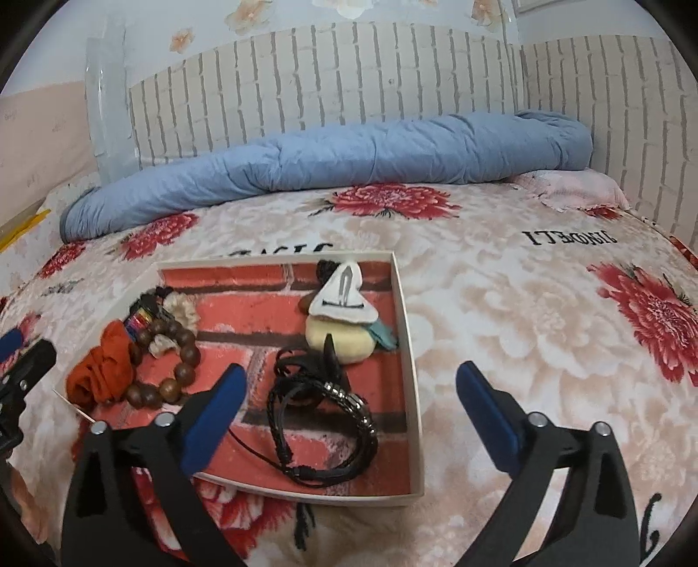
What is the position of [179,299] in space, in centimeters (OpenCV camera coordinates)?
(-17.5, 1.4, 23.6)

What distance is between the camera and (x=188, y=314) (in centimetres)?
23.0

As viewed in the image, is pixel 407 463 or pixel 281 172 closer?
pixel 407 463

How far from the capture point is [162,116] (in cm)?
79.5

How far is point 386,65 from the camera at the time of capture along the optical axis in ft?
2.585

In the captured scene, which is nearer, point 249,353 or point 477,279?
point 249,353

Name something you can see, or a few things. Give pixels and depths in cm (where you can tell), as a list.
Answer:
- pink pillow [572, 190]: 50.4 cm
- black braided leather bracelet [325, 430]
- cream plush charm [343, 314]: 18.8 cm

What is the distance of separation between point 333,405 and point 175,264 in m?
0.288

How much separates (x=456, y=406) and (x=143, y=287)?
0.382m

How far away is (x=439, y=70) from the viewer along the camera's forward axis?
0.792 m

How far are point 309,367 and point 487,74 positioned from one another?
1.309 meters

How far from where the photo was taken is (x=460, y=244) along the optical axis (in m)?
0.344

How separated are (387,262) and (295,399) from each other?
0.178 m

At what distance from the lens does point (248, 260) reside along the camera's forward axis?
30.1cm

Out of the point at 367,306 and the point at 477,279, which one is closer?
the point at 367,306

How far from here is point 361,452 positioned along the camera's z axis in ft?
0.438

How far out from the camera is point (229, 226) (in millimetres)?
492

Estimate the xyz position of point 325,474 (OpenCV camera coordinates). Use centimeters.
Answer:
(-1.4, 10.6, 12.4)
